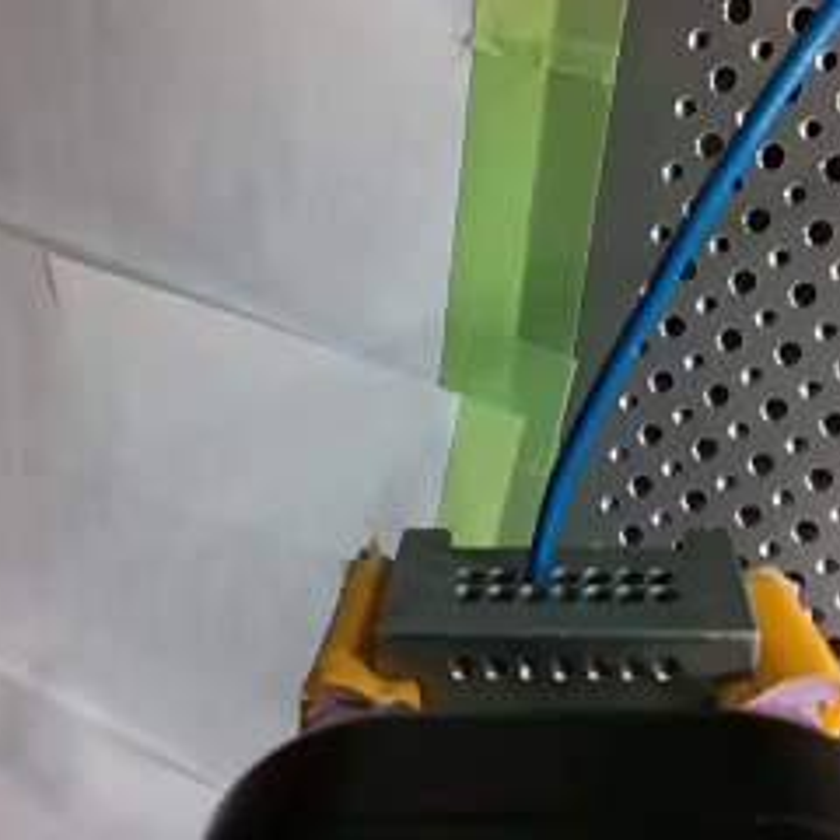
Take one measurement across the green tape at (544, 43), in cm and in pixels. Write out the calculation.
Actual size ≈ 4.7 cm
Opposite edges: (456, 264), (582, 276)
Apparent size = √((582 - 456)² + (276 - 264)²) = 127 px
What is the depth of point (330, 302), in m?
0.405
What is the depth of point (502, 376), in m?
0.389
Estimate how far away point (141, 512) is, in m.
0.485
